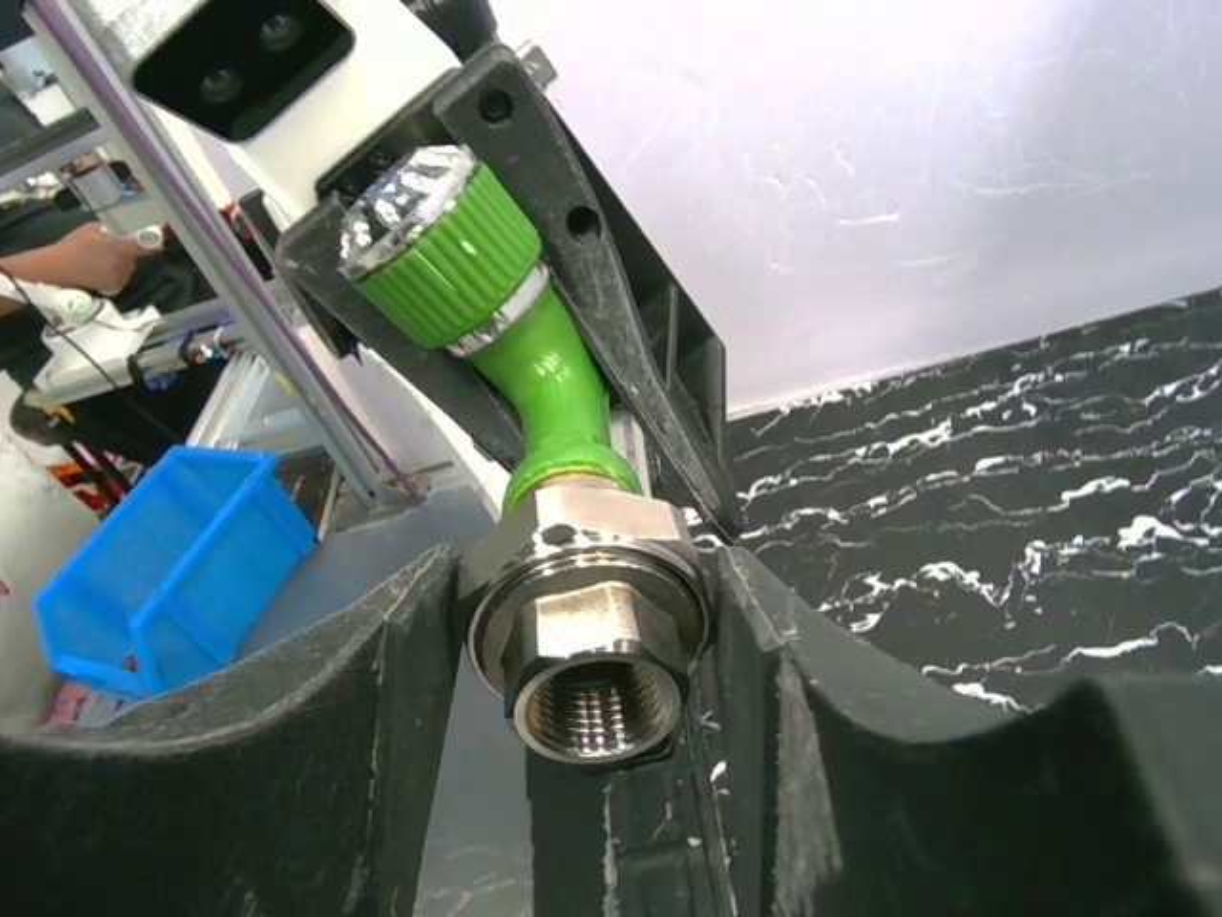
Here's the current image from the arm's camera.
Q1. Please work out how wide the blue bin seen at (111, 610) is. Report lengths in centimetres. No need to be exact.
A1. 25 centimetres or so.

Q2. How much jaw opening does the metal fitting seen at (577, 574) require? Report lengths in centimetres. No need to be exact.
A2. 4 centimetres

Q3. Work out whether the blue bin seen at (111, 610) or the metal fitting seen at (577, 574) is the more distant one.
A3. The blue bin, by depth.

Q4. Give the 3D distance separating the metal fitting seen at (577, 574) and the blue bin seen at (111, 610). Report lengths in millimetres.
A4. Close to 873 millimetres.

